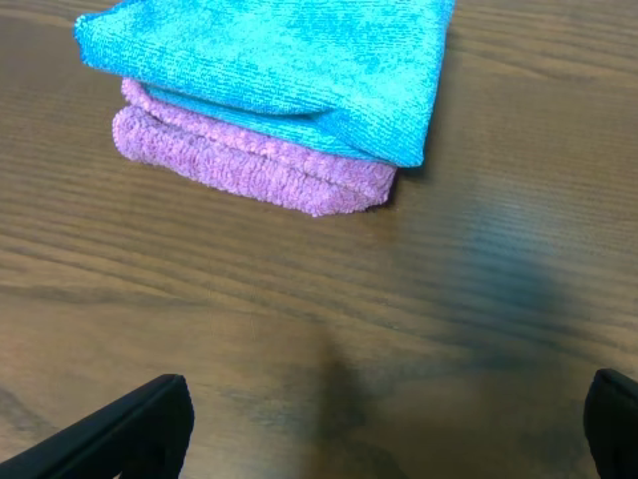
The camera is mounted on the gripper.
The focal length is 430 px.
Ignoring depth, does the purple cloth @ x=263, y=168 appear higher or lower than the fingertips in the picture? higher
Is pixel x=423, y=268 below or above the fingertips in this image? above
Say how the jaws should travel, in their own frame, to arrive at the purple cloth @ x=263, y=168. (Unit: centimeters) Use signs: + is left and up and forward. (+5.8, +1.0, +13.8)
